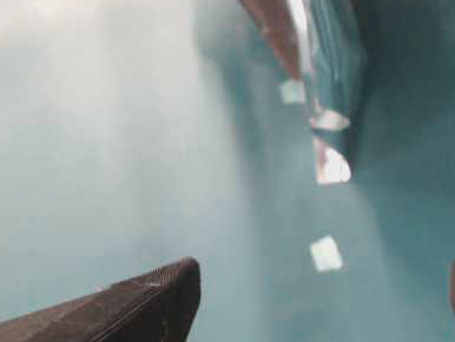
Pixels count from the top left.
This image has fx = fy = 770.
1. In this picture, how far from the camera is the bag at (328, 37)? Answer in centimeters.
23.1
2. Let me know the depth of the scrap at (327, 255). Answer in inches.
14.6
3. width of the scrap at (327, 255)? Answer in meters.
0.014
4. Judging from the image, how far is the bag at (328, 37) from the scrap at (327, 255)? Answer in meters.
0.154
